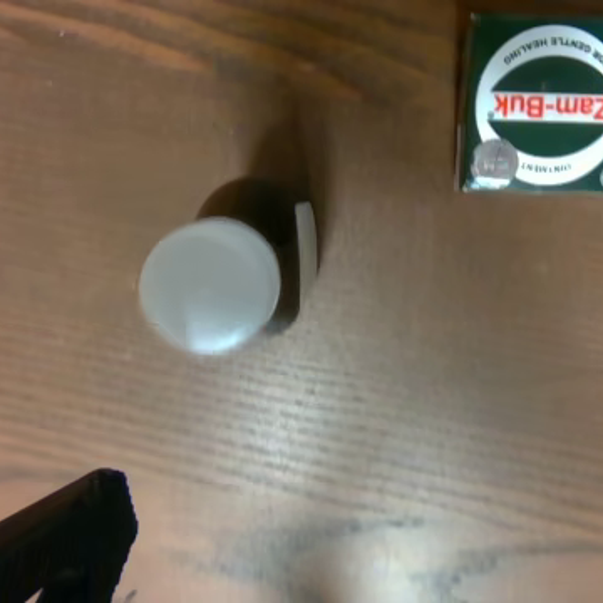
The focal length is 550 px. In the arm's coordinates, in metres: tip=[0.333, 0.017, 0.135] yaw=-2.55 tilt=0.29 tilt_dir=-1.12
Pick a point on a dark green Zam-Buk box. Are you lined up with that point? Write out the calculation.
Dark green Zam-Buk box: pixel (550, 67)
Going straight down, the gripper lands at: (361, 325)
Gap right in the picture: about 0.067 m
Gap up in the picture: about 0.101 m
Picture right, in the arm's axes = (cos(yaw), sin(yaw)) = (cos(-2.55), sin(-2.55)) = (-0.830, -0.558)
Picture up, in the arm's axes = (-sin(yaw), cos(yaw)) = (0.558, -0.830)
Move = gap right * picture right + gap up * picture up = 0.067 * (-0.830, -0.558) + 0.101 * (0.558, -0.830) = (0.001, -0.121) m
New position = tip + move = (0.333, 0.017) + (0.001, -0.121) = (0.334, -0.104) m
Length of the move = sqrt(0.001^2 + (-0.121)^2) = 0.121 m
Lined up (within 0.02 m)? 0.121 >= 0.02, so no
